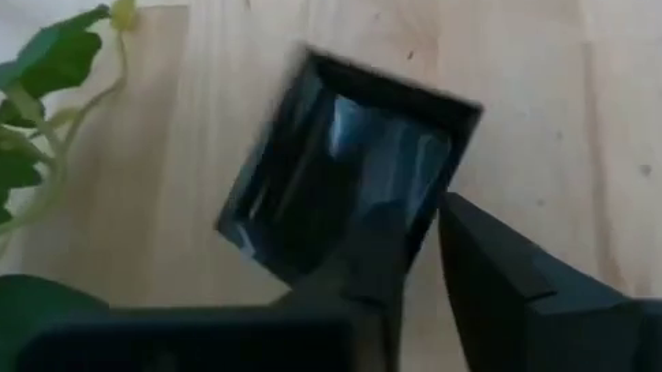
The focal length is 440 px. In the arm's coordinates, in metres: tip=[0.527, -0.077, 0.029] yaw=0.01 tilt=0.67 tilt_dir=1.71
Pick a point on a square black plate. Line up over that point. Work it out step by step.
Square black plate: pixel (343, 176)
Spot straight below the gripper: (415, 208)
Error right in the image: about -0.023 m
Error up in the image: about 0.013 m
Image right, in the arm's axes = (cos(yaw), sin(yaw)) = (cos(0.01), sin(0.01)) = (1.000, 0.010)
Image up, in the arm's axes = (-sin(yaw), cos(yaw)) = (-0.010, 1.000)
Move = error right * image right + error up * image up = -0.023 * (1.000, 0.010) + 0.013 * (-0.010, 1.000) = (-0.023, 0.013) m
Goal = tip + move = (0.527, -0.077) + (-0.023, 0.013) = (0.504, -0.064) m
Length of the move = sqrt((-0.023)^2 + 0.013^2) = 0.026 m
Already lined up (within 0.02 m)? 0.026 >= 0.02, so no
